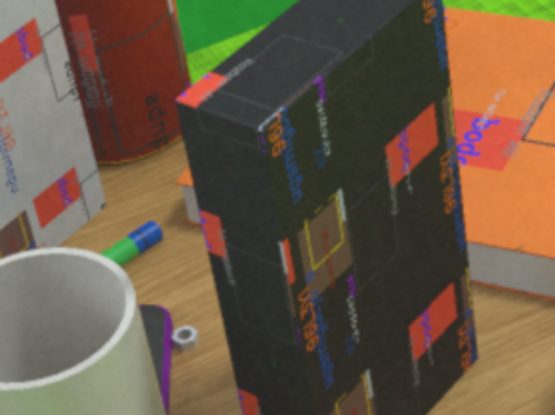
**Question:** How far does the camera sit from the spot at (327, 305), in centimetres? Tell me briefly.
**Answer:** Roughly 58.5 cm.

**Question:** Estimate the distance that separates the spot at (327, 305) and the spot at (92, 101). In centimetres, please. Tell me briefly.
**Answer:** Close to 24.8 cm.

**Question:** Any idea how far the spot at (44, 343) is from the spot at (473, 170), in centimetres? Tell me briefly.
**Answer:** I get 21.7 cm.

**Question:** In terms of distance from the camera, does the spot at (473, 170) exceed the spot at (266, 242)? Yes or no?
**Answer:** yes

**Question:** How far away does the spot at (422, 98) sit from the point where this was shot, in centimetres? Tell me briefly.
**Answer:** Looks like 59.3 cm.

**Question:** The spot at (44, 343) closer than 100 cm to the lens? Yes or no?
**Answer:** yes

